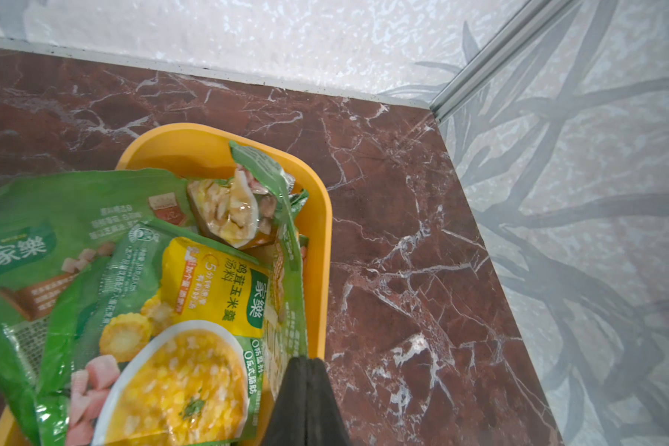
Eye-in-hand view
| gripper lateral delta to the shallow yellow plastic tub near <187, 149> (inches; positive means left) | 4.0 |
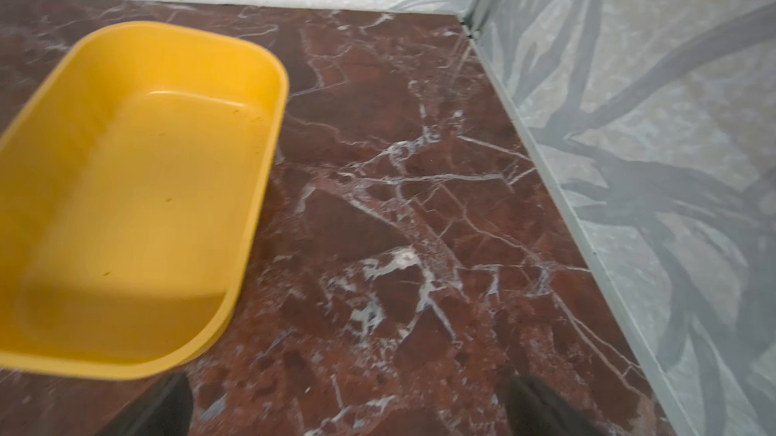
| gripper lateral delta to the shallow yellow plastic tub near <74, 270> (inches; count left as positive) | 7.4 |
